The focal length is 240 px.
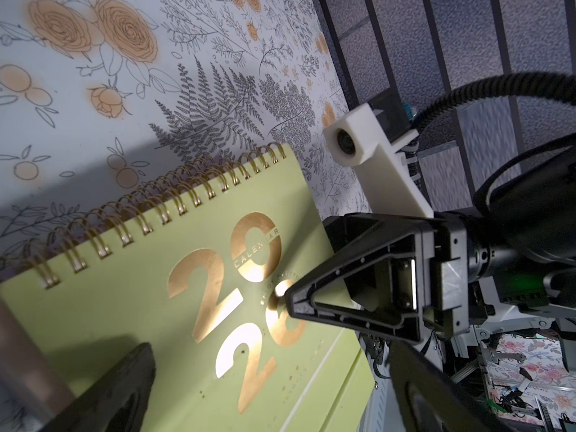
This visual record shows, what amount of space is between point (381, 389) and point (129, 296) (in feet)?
1.375

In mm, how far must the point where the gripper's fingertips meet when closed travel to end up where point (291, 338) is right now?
69

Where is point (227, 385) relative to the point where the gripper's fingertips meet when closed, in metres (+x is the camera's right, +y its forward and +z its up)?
(-0.024, 0.026, -0.030)

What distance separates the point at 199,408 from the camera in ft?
0.357

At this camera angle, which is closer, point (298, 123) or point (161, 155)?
point (161, 155)

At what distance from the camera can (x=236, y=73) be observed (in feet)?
0.812

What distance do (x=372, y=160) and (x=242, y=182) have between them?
0.290 ft

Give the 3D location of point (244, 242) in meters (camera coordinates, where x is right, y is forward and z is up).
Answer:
(-0.025, 0.138, -0.014)

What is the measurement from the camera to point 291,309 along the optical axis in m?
0.140

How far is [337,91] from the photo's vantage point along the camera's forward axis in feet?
1.744

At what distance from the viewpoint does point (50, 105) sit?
11.3cm

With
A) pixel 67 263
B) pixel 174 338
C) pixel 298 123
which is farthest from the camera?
pixel 298 123

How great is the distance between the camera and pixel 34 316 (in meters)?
0.072

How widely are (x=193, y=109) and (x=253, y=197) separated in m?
0.101

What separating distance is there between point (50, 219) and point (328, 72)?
523mm

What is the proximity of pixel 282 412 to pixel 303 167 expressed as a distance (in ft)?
0.830

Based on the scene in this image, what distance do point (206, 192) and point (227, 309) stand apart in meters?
0.058

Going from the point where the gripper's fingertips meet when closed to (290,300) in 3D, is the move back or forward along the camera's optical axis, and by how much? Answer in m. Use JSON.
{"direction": "forward", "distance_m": 0.044}

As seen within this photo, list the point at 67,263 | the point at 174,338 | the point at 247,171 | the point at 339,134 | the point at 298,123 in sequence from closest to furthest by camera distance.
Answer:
the point at 67,263 → the point at 174,338 → the point at 247,171 → the point at 339,134 → the point at 298,123

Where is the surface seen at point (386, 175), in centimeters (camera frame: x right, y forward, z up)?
(6.5, 16.7, 2.5)

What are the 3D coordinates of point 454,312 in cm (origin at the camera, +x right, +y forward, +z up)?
(9.7, 15.1, -5.3)

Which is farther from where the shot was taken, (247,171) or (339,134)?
(339,134)

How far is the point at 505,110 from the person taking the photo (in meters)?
0.524

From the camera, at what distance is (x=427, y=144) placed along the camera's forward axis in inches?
23.75

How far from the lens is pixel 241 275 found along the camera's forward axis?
134mm

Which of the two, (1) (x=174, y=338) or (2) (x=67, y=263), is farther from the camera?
(1) (x=174, y=338)

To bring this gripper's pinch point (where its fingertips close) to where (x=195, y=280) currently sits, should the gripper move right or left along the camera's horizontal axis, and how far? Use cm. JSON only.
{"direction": "left", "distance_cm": 3.7}
